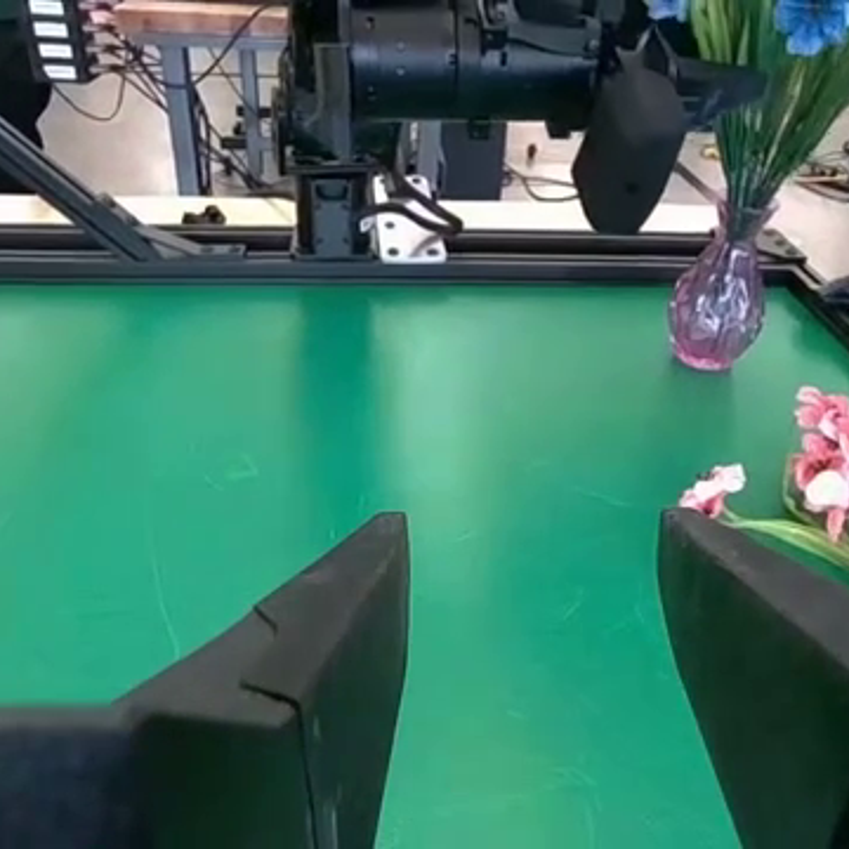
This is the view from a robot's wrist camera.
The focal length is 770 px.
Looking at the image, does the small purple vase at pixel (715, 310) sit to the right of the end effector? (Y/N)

Y

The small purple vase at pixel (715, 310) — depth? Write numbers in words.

forty-nine centimetres

